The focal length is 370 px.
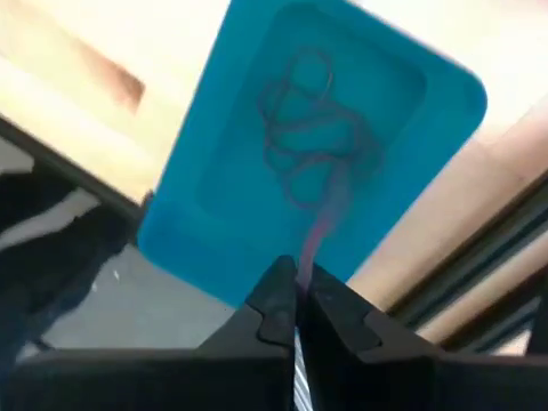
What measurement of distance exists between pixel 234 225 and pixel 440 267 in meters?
0.157

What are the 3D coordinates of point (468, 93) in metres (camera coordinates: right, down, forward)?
(0.087, -0.051, 0.168)

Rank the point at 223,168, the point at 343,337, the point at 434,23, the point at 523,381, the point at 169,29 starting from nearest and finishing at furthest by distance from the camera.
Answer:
1. the point at 523,381
2. the point at 343,337
3. the point at 434,23
4. the point at 169,29
5. the point at 223,168

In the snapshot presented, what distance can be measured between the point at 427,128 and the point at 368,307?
0.552 feet

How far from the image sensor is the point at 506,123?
0.227m

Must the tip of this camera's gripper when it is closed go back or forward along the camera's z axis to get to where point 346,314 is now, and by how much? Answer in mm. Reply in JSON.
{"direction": "back", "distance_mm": 39}

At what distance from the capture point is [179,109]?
0.258 m

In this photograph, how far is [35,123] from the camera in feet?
0.929

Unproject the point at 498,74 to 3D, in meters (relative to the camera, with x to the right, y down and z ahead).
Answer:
(0.129, -0.075, 0.216)

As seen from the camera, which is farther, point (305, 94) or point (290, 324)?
point (305, 94)

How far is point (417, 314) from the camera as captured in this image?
28.2cm

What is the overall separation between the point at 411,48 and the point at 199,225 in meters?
0.192

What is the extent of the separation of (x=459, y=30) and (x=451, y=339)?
0.727 feet

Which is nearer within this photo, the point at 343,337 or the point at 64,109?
the point at 343,337

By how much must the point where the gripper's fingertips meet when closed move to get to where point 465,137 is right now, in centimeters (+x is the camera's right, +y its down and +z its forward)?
(8.0, -5.0, 6.1)

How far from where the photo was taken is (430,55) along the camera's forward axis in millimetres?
165

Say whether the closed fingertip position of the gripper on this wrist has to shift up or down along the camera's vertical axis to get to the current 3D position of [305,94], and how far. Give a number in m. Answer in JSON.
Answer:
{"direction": "up", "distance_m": 0.091}

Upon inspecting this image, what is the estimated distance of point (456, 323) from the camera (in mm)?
288

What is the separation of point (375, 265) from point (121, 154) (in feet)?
0.699

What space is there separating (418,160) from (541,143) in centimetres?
8.8

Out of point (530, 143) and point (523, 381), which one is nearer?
point (523, 381)

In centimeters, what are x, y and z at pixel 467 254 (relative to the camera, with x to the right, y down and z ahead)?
(13.3, 3.3, 25.7)

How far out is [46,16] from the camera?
0.805 feet

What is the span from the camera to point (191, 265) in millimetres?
249

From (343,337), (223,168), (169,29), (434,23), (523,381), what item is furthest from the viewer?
(223,168)

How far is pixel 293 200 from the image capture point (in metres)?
0.273

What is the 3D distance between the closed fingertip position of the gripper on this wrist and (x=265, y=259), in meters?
0.187
